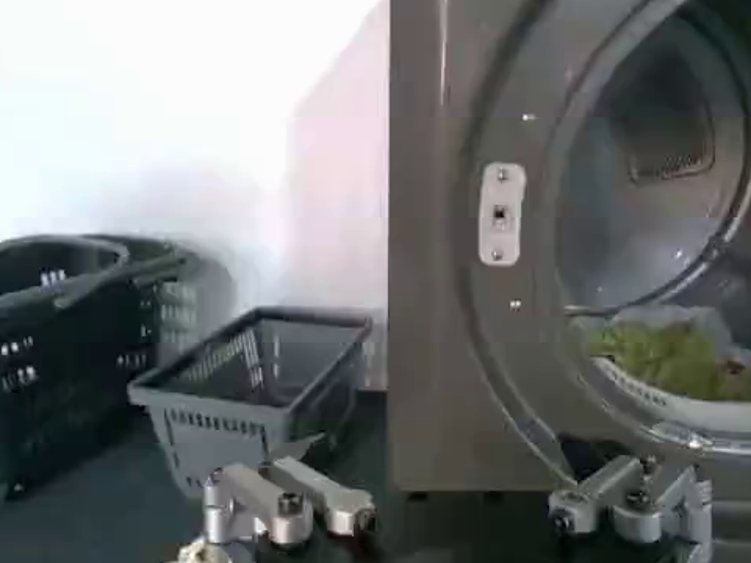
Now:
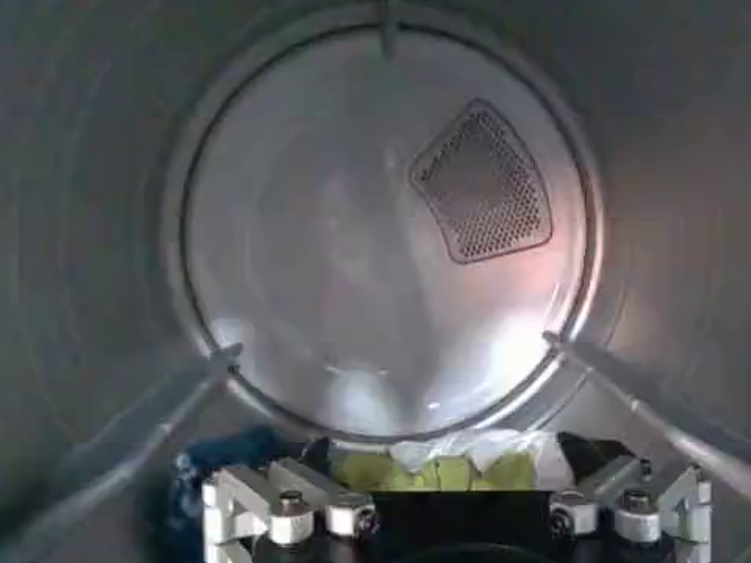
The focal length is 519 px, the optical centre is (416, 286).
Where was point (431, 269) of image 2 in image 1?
[616, 188]
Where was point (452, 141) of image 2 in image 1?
[645, 92]
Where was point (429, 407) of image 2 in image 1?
[598, 290]
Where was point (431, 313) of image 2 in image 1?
[612, 221]
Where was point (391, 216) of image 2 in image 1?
[592, 147]
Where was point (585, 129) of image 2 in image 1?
out of view
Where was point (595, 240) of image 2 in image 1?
[747, 171]
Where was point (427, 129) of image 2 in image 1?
[628, 82]
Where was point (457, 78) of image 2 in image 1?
[656, 44]
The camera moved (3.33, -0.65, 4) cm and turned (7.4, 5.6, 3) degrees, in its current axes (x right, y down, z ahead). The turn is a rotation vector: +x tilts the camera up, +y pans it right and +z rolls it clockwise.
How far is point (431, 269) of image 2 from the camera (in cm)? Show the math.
In image 1: (616, 188)
Lens distortion: small
Corrected for the turn = (616, 188) rotated by (-7.4, -5.6, -3) degrees = (554, 250)
Disparity in x = 554 - 431 = 123 px
Pixels from centre = 554 - 416 = 138 px
Depth = (focal length · move right - pixels from centre · move ahead) / disparity = (519 · 3.33 - 138 · 4) / 123 = (1728.27 - 552) / 123 = 1176.27 / 123 = 9.6 cm
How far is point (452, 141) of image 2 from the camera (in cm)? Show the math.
In image 1: (645, 92)
Lens distortion: small
Corrected for the turn = (645, 92) rotated by (-7.4, -5.6, -3) degrees = (571, 161)
Disparity in x = 571 - 452 = 119 px
Pixels from centre = 571 - 416 = 155 px
Depth = (focal length · move right - pixels from centre · move ahead) / disparity = (519 · 3.33 - 155 · 4) / 119 = (1728.27 - 620) / 119 = 1108.27 / 119 = 9.3 cm
